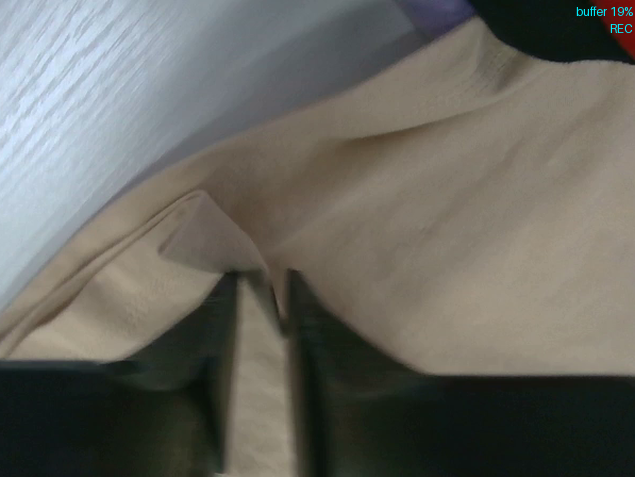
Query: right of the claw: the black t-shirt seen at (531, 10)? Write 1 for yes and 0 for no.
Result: 1
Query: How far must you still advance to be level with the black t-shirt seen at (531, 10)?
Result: Approx. 20 mm
